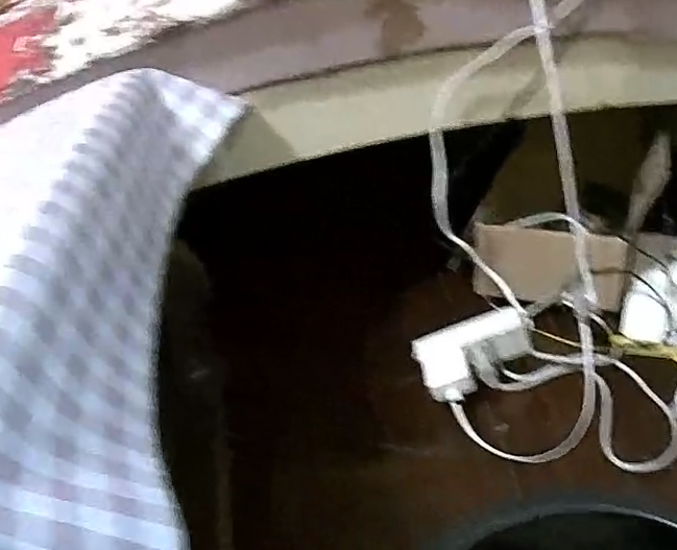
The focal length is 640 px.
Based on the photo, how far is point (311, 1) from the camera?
0.621 metres

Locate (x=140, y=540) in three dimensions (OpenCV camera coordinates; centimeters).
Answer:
(-9.1, 10.6, 25.2)

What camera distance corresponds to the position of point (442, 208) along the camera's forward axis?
0.745 m

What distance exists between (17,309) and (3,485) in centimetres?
9.7

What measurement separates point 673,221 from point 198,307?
70.3cm

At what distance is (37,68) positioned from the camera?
617mm

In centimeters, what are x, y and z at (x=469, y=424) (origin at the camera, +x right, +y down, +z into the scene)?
(14.9, 17.1, 70.7)

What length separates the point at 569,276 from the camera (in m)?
0.779

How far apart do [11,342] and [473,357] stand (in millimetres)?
557

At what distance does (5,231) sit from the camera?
1.139ft

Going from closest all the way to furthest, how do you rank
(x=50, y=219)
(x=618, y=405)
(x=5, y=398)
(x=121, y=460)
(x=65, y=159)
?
1. (x=5, y=398)
2. (x=121, y=460)
3. (x=50, y=219)
4. (x=65, y=159)
5. (x=618, y=405)

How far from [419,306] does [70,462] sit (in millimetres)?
670

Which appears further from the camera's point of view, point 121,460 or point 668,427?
point 668,427

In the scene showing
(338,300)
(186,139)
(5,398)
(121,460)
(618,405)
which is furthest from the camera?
(338,300)

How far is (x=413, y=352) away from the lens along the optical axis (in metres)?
0.822

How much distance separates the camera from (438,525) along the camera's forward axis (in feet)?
2.013

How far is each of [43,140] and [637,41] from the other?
636mm

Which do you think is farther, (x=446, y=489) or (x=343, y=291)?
(x=343, y=291)

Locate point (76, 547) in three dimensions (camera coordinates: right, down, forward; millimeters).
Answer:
(-112, 99, 227)

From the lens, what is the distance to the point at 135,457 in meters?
0.309

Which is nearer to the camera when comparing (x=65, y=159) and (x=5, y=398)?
(x=5, y=398)

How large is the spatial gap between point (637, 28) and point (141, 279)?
1.954 feet

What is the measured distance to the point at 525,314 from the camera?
750 mm
